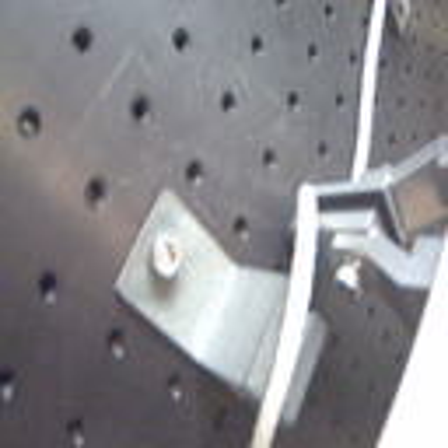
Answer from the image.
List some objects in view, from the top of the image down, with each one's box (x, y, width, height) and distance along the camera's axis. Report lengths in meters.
white cable: [350, 0, 38, 182]; 0.178 m
white cable: [248, 186, 70, 262]; 0.114 m
grey metal bracket: [116, 189, 210, 235]; 0.119 m
silver screw: [150, 234, 32, 46]; 0.108 m

